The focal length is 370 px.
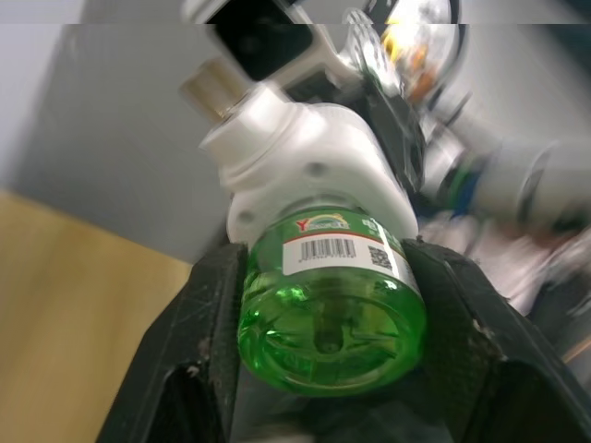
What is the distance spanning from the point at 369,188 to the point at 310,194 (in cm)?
1.7

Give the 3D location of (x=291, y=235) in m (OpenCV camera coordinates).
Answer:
(-0.001, 0.004, 0.089)

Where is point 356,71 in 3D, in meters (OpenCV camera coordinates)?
(0.028, -0.066, 0.162)

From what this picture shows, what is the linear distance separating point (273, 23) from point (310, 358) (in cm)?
14.7

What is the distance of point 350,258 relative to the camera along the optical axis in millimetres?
76

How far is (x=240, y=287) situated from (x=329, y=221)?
0.026 meters

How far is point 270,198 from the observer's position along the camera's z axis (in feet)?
0.342

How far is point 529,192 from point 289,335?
23.6 cm

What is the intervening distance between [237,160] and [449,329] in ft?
0.221

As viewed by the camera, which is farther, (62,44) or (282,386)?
(62,44)

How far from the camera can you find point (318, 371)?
0.088 meters

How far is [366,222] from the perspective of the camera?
0.294 feet

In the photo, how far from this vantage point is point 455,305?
6.8cm

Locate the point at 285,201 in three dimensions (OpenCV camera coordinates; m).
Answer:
(-0.002, -0.005, 0.104)

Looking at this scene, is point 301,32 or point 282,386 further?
point 301,32

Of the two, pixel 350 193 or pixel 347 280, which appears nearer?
pixel 347 280

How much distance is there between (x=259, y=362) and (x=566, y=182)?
24.4 cm

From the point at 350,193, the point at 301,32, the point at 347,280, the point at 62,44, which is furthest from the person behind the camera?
the point at 62,44

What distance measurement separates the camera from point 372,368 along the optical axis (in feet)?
0.284

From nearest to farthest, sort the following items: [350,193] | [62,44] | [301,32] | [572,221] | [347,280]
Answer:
[347,280]
[350,193]
[301,32]
[572,221]
[62,44]

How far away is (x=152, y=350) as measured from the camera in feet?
0.201

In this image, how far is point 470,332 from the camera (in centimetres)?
6.3

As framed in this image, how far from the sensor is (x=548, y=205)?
0.240 metres
